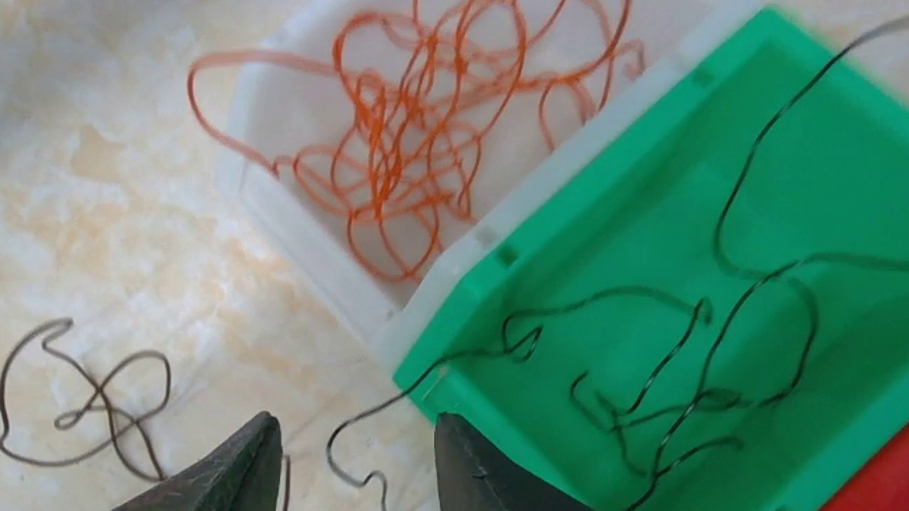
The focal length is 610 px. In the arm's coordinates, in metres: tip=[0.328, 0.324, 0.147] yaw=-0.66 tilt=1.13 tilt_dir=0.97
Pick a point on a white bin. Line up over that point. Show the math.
White bin: at (290, 108)
Spot straight below the gripper: (401, 457)
Error right in the picture ≈ -0.040 m
Error up in the picture ≈ 0.138 m
Picture right, in the arm's axes = (cos(yaw), sin(yaw)) = (cos(-0.66), sin(-0.66)) = (0.790, -0.613)
Picture up, in the arm's axes = (-sin(yaw), cos(yaw)) = (0.613, 0.790)
Move = error right · picture right + error up · picture up = -0.040 · (0.790, -0.613) + 0.138 · (0.613, 0.790) = (0.053, 0.134) m
Target = tip + move = (0.328, 0.324) + (0.053, 0.134) = (0.381, 0.458) m
Length of the move = √(0.053² + 0.134²) = 0.144 m
Lined up before moving (within 0.02 m)? 0.144 ≥ 0.02, so no
